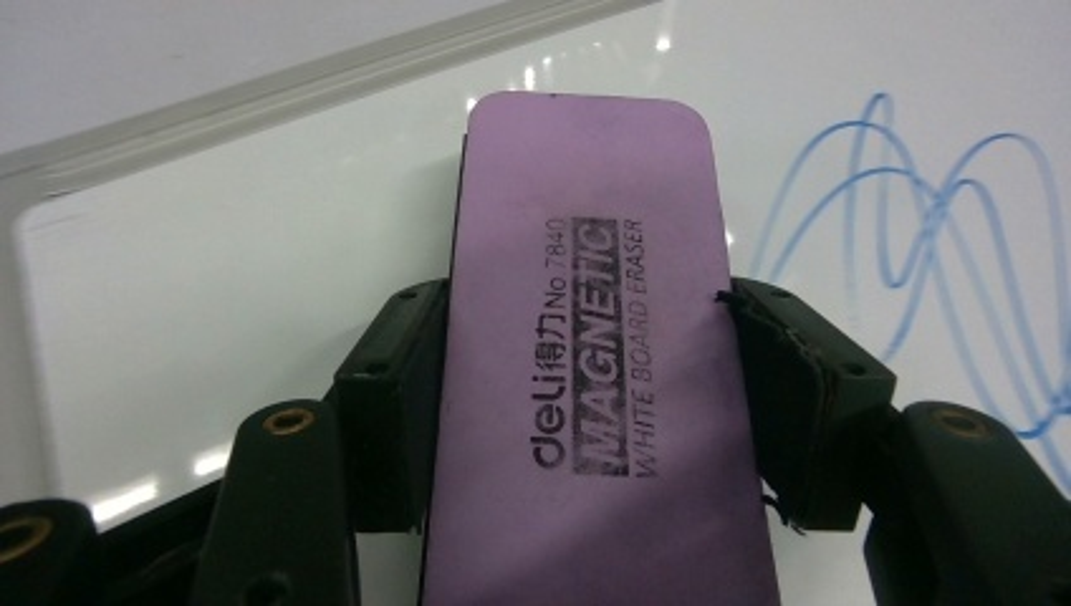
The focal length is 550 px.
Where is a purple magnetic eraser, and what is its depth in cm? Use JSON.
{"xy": [597, 498], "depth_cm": 7.4}
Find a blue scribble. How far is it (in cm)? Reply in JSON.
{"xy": [908, 273], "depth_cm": 13.2}
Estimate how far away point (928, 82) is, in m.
0.16
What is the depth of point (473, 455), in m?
0.08
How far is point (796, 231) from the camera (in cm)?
13.6
